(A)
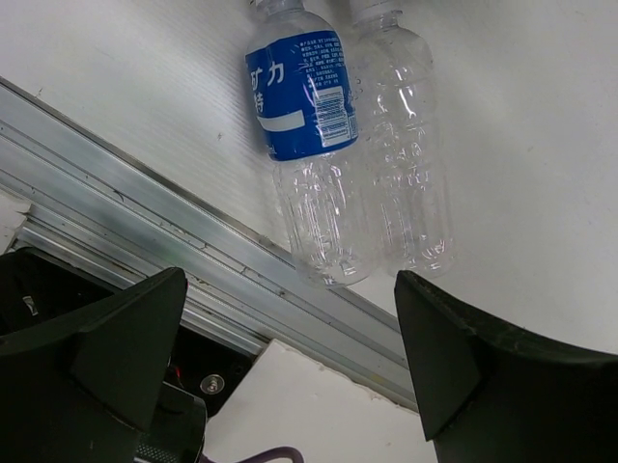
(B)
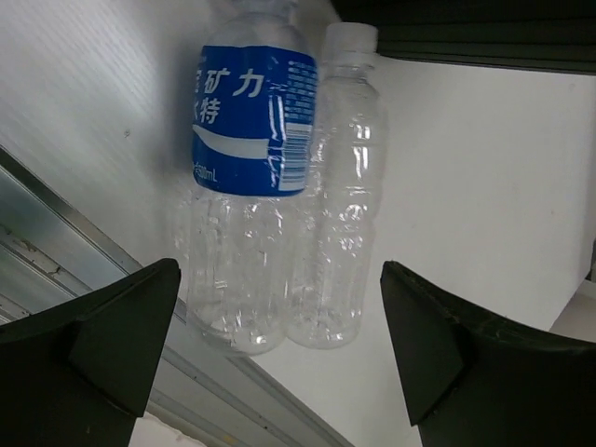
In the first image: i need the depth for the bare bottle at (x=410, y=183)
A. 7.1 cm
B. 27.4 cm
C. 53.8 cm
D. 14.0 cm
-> B
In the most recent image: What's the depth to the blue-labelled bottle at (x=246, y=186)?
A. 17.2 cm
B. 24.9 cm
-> A
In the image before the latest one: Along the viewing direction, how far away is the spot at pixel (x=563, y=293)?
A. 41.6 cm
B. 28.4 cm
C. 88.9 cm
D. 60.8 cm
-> A
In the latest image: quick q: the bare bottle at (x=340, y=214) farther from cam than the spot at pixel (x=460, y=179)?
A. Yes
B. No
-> B
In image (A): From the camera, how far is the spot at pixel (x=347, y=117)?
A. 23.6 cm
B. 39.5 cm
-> A
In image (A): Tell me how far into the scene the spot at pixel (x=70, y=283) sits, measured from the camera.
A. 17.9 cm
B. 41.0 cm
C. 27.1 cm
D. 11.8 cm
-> C
